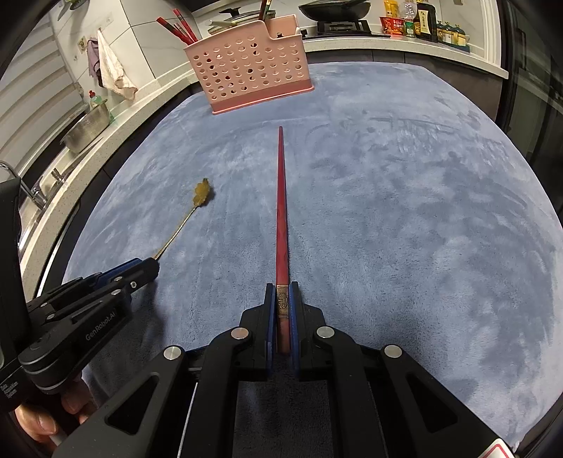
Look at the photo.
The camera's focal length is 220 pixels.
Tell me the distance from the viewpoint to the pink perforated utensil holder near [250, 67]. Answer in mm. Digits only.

263

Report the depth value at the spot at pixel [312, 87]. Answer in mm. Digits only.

305

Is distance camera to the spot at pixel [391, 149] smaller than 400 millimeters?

Yes

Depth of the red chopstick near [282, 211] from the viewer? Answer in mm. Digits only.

163

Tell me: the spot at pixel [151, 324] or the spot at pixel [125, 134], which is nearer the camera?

spot at pixel [151, 324]

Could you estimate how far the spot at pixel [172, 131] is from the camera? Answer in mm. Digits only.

357

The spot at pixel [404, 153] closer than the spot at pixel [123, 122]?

Yes

